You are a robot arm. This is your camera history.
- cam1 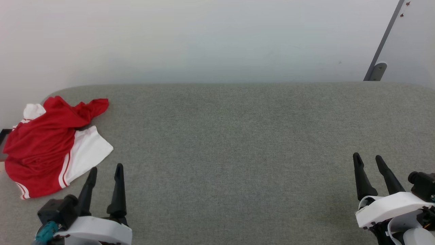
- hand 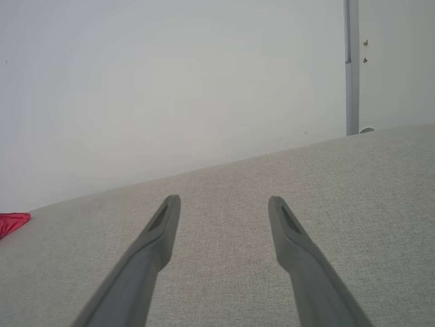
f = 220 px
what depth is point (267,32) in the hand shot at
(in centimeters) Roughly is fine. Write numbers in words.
Forty-seven centimetres.
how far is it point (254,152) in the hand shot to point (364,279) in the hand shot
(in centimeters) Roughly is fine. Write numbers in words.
Forty-four centimetres.
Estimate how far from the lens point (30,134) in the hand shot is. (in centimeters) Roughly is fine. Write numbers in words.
Sixty-two centimetres.
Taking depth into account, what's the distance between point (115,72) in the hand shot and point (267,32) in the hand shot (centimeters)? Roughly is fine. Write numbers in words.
Thirty-six centimetres.
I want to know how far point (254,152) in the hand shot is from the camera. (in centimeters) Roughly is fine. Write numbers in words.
Sixty-one centimetres.
